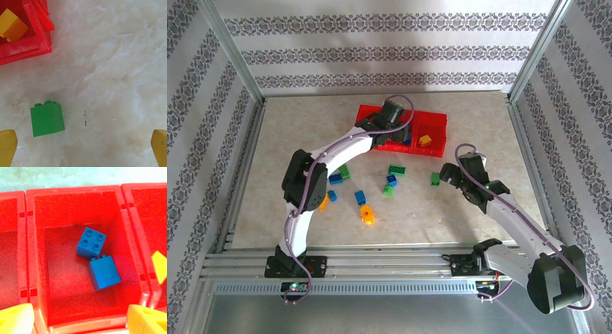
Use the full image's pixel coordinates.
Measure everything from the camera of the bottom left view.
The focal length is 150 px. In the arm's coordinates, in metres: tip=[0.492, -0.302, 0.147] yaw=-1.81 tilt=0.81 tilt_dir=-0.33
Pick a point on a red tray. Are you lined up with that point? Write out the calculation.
Red tray: pixel (29, 242)
Where the gripper would land, going straight down: (71, 311)
Error right in the picture ≈ -0.051 m
Error up in the picture ≈ 0.069 m
Picture right, in the arm's axes = (cos(yaw), sin(yaw)) = (cos(-1.81), sin(-1.81)) = (-0.237, -0.972)
Picture up, in the arm's axes = (-sin(yaw), cos(yaw)) = (0.972, -0.237)
Move = error right * picture right + error up * picture up = -0.051 * (-0.237, -0.972) + 0.069 * (0.972, -0.237) = (0.079, 0.033) m
New position = tip + move = (0.492, -0.302) + (0.079, 0.033) = (0.571, -0.269) m
Length of the move = sqrt(0.079^2 + 0.033^2) = 0.086 m
Lined up (within 0.02 m)? 0.086 >= 0.02, so no
